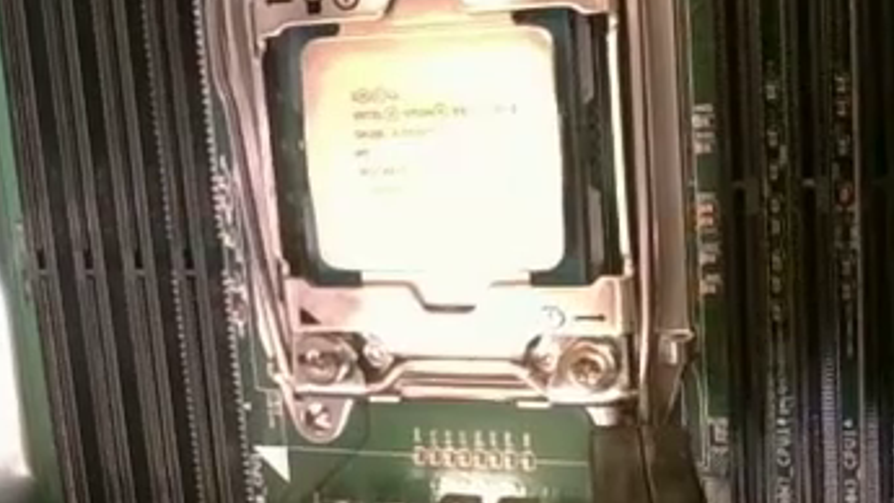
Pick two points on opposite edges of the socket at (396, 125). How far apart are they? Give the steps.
True size ≈ 7.5 cm
Edges: (234, 140), (686, 100)
Apparent size = sqrt((686 - 234)^2 + (140 - 100)^2) = 454 px
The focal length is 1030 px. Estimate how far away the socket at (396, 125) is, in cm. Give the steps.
Distance = focal length * true size / apparent size = 1030 * 7.5 / 454 = 17.0 cm
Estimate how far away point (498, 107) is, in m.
0.156
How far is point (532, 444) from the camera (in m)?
0.169
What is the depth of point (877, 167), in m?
0.148
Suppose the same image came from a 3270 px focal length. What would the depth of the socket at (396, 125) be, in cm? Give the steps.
Distance = focal length * true size / apparent size = 3270 * 7.5 / 454 = 54.0 cm
